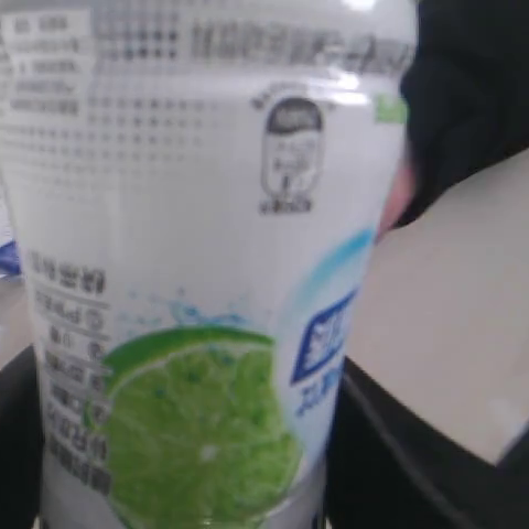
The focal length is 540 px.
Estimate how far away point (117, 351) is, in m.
0.076
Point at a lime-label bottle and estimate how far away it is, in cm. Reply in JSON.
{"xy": [197, 220], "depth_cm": 6.7}
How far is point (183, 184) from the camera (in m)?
0.066
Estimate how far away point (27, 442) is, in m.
0.096
